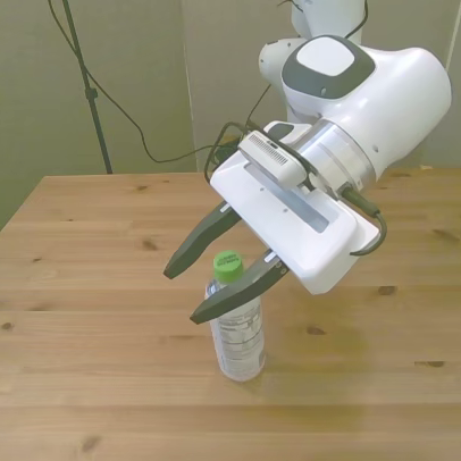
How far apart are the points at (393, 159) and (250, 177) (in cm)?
14.8
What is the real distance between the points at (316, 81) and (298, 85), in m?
0.024
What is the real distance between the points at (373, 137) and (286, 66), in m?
0.132
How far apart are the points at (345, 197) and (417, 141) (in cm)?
9.8
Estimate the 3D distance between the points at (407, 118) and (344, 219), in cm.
12.2
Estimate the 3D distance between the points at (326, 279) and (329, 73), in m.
0.210
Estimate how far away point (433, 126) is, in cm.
44.5
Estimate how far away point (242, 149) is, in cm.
50.3
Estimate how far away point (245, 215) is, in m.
0.447
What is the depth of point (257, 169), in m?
0.483
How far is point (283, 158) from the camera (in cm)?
46.8
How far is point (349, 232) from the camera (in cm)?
37.8
